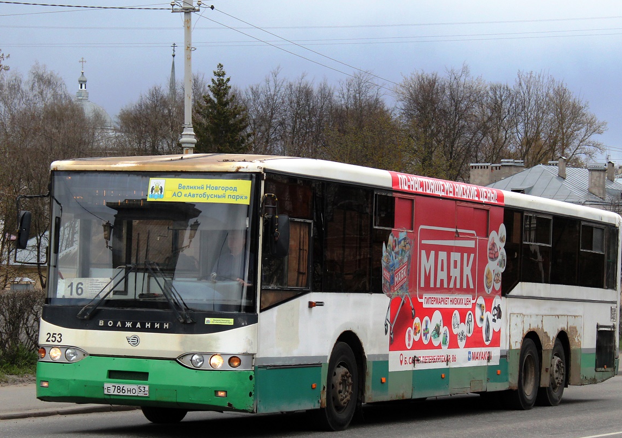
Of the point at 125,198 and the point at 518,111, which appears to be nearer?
the point at 125,198

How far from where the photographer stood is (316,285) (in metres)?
10.9

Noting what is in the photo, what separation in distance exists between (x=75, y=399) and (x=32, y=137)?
5219cm

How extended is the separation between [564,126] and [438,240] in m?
62.5

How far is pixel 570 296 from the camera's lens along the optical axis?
55.0 feet

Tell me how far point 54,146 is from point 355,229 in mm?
50808

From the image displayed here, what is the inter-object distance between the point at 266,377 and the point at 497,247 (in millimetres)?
5972

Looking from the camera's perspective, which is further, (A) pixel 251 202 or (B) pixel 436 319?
(B) pixel 436 319

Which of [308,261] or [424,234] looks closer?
[308,261]

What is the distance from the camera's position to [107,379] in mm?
9950

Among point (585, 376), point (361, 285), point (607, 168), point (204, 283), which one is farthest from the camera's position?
point (607, 168)

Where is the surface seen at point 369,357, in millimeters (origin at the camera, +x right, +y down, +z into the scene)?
(702, 1668, 11783)

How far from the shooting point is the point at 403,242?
498 inches

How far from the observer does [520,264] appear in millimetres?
15349

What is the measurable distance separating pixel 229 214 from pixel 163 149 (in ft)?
185

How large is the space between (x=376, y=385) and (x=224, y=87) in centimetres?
4918

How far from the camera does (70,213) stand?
34.4 ft

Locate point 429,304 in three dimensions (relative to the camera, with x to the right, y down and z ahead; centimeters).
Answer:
(159, 115, 1310)

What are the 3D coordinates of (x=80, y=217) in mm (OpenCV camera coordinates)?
(-2451, -14, 10425)

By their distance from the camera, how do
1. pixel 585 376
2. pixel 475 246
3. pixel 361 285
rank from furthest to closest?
pixel 585 376 → pixel 475 246 → pixel 361 285

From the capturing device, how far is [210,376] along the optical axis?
31.7ft

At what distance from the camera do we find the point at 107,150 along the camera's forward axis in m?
64.7

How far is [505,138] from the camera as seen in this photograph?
239 feet
